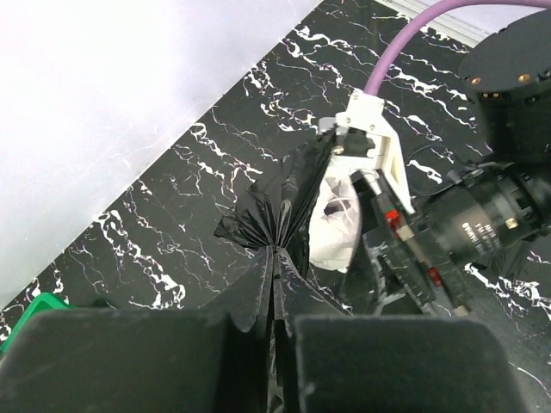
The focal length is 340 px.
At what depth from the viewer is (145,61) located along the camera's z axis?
1.479ft

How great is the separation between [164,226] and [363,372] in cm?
52.6

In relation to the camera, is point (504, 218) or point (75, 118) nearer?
point (504, 218)

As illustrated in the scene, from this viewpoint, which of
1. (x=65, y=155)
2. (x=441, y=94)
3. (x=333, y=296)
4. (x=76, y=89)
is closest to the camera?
(x=333, y=296)

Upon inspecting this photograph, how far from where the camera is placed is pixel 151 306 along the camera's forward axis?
0.490 metres

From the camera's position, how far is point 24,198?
454mm

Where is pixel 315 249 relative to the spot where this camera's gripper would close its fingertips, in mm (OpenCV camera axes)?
(45, 26, 224)

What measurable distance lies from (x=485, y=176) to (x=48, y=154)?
19.41 inches

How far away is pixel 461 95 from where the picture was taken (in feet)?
1.602

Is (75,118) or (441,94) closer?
(75,118)

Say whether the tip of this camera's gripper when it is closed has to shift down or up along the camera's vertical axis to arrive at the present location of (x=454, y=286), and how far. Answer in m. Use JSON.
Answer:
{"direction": "down", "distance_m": 0.030}

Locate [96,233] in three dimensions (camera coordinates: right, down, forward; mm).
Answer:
(-298, 40, 553)

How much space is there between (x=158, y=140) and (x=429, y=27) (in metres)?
0.478

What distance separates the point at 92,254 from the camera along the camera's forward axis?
0.542m

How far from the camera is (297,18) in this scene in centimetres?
59.3

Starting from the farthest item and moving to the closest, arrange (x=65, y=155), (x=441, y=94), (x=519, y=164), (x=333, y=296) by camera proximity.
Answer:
(x=441, y=94), (x=65, y=155), (x=519, y=164), (x=333, y=296)

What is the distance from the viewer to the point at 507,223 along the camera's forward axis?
200mm

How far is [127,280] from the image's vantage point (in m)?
0.513

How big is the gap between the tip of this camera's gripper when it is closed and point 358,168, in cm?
9.0

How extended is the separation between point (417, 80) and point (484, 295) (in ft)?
1.062

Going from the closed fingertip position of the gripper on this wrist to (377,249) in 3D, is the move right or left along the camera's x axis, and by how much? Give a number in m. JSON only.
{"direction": "right", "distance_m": 0.059}

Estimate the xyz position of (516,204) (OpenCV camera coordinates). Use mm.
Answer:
(143, -3, 198)

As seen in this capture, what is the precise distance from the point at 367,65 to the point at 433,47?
0.343 feet

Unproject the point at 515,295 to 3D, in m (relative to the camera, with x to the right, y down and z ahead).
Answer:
(0.282, 0.102, 0.392)

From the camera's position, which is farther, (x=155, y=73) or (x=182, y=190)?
(x=182, y=190)

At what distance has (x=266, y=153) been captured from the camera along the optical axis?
0.530m

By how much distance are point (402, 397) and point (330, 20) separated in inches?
26.22
